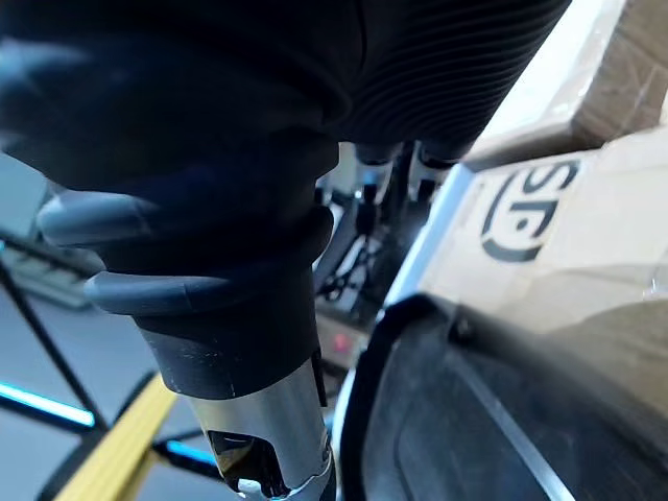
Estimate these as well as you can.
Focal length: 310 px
camera-to-surface at column 436, row 106 distance	0.090 meters
range the surface at column 229, row 349 to the surface at column 436, row 106	0.084 meters
viewer distance to the surface at column 229, row 349	0.067 meters
the surface at column 293, row 175 depth (from camera)	0.058 meters
the surface at column 267, row 314 / the surface at column 406, row 101 distance	0.067 meters
the surface at column 267, row 314 range from camera	0.066 meters
